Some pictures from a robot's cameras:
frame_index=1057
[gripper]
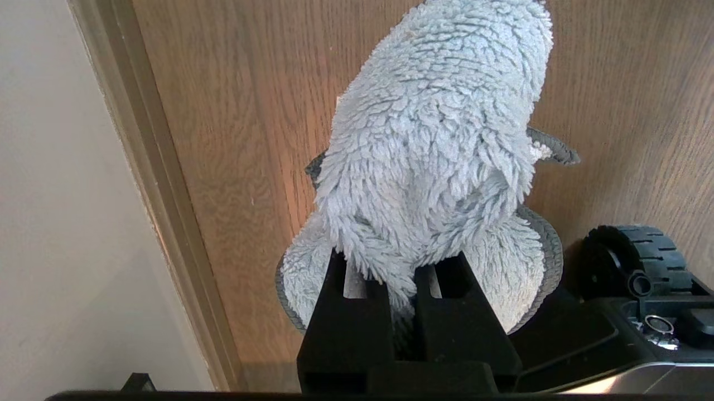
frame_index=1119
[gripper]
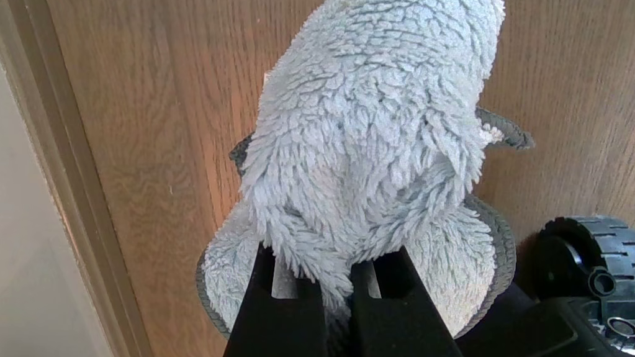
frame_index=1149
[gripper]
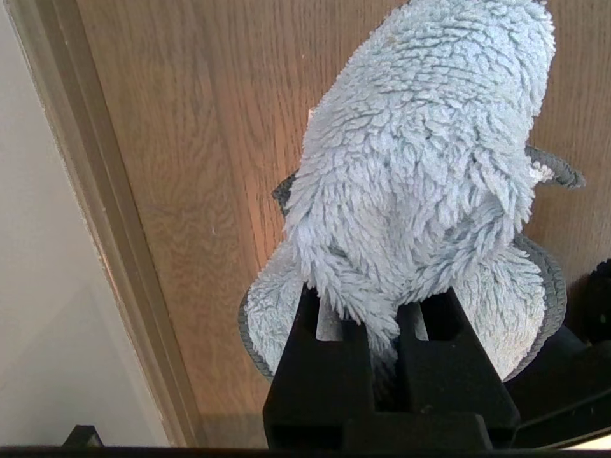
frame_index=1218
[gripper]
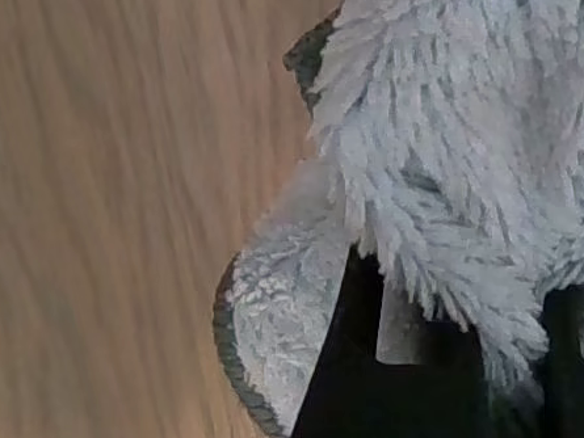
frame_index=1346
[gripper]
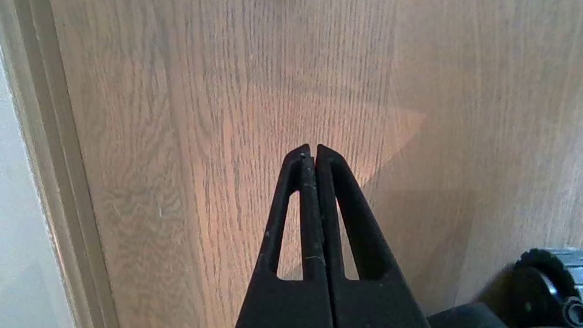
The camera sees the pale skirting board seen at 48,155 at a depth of 40.8 centimetres.
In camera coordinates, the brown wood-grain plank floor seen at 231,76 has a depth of 44.9 centimetres.
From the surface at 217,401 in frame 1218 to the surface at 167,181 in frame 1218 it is 8.7 centimetres.
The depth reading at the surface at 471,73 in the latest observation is 45.5 centimetres.
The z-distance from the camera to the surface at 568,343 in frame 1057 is 34.4 centimetres.
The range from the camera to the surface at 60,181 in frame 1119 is 41.0 centimetres.
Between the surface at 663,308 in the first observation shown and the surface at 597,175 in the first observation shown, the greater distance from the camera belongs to the surface at 597,175 in the first observation shown.
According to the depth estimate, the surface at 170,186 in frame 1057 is 45.7 centimetres from the camera.
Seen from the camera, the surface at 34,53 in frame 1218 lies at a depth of 25.0 centimetres.
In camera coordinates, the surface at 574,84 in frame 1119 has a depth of 46.8 centimetres.
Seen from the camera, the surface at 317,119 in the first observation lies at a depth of 45.3 centimetres.
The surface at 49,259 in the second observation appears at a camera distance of 40.9 centimetres.
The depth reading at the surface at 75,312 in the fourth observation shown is 29.5 centimetres.
